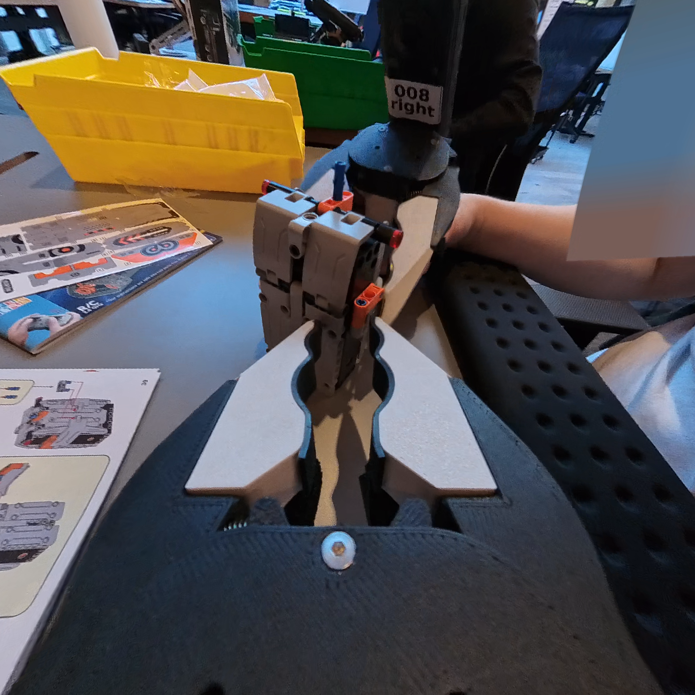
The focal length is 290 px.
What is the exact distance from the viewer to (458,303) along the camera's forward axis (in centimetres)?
25.3

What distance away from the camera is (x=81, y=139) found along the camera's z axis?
326 millimetres

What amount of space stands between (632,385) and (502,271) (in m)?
0.143

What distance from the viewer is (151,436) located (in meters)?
0.170

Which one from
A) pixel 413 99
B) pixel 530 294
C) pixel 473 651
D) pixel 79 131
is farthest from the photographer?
pixel 79 131

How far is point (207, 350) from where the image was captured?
0.705 feet

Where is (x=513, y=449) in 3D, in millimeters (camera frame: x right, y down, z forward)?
(41, 25, 72)

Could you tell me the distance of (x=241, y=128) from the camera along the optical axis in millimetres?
332

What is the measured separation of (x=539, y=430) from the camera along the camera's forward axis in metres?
0.176

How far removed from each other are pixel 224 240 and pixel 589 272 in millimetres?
374

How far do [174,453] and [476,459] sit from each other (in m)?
0.073

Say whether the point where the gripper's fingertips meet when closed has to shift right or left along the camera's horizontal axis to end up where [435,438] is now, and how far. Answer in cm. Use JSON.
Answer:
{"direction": "right", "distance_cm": 2.3}

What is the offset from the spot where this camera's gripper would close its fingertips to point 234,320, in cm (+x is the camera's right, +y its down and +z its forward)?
(-9.2, -0.8, 8.5)

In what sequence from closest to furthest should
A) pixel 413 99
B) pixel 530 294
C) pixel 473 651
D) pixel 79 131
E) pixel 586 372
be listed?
pixel 473 651 → pixel 413 99 → pixel 586 372 → pixel 530 294 → pixel 79 131

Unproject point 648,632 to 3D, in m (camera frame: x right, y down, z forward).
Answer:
(0.123, 0.116, 0.119)

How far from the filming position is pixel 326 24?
2.324 feet

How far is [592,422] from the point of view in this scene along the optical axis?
0.183 metres

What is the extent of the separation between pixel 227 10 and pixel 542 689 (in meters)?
1.292

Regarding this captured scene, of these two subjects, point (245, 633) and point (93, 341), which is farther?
point (93, 341)

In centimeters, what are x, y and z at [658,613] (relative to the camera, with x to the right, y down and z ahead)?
(13.2, 11.3, 12.4)

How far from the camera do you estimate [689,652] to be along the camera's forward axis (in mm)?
116

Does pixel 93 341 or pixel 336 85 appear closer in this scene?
pixel 93 341

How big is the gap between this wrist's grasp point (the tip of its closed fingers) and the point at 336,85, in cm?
58.8

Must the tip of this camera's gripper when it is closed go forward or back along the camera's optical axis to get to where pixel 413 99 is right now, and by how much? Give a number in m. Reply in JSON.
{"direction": "forward", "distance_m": 0.040}

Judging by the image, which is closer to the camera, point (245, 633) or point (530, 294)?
point (245, 633)

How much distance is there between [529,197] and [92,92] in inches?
122.62

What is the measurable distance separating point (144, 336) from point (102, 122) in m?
0.281
